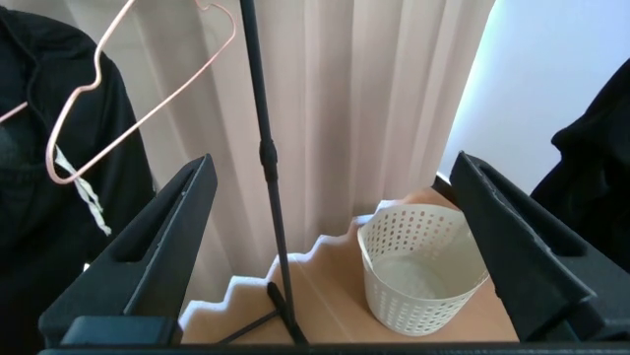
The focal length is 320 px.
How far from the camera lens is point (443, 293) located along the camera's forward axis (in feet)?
4.024

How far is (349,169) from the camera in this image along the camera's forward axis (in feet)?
3.817

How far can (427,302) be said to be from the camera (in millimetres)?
920

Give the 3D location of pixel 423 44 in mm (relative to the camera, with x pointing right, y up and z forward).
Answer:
(359, 434, 1046)

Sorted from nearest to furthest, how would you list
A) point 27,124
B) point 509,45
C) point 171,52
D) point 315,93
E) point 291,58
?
point 27,124 → point 171,52 → point 291,58 → point 315,93 → point 509,45

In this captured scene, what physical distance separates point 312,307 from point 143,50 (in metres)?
1.013

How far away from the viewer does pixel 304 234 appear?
127.4cm

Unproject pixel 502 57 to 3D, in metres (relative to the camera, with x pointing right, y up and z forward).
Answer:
(0.677, 0.431, 1.146)

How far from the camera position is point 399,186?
1.516 metres

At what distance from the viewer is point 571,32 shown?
955 mm

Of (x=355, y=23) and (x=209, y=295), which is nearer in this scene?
(x=355, y=23)

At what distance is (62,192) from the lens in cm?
44.5

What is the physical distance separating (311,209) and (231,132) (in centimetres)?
51.4

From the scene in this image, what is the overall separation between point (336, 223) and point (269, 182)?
759 millimetres

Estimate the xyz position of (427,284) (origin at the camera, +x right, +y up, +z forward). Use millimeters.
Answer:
(450, -419, 1266)

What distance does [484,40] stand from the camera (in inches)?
46.39

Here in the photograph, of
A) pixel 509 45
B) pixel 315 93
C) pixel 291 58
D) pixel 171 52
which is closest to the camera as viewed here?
pixel 171 52

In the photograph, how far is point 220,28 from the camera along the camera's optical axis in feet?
2.199

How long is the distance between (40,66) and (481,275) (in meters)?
1.176

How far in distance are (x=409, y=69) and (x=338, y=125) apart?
0.310 metres

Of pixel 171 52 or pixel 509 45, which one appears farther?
pixel 509 45

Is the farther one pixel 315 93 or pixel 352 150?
pixel 352 150

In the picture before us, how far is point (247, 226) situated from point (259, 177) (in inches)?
6.96
